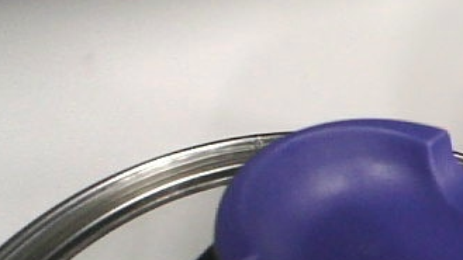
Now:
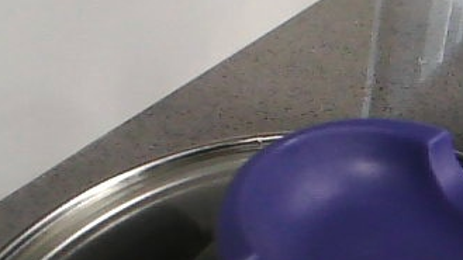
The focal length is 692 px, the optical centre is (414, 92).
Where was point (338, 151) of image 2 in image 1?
moved
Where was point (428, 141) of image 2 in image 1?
moved
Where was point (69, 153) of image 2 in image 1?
out of view
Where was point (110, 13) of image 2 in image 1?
out of view
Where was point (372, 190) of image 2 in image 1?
moved
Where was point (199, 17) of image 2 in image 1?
out of view
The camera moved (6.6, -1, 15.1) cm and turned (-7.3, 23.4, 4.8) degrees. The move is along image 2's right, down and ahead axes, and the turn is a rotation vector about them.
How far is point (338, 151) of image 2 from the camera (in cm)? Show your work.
In image 1: it moved, so can't triangulate
Depth ≈ 12.9 cm
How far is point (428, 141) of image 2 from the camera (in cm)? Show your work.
In image 1: it moved, so can't triangulate
Depth ≈ 13.1 cm
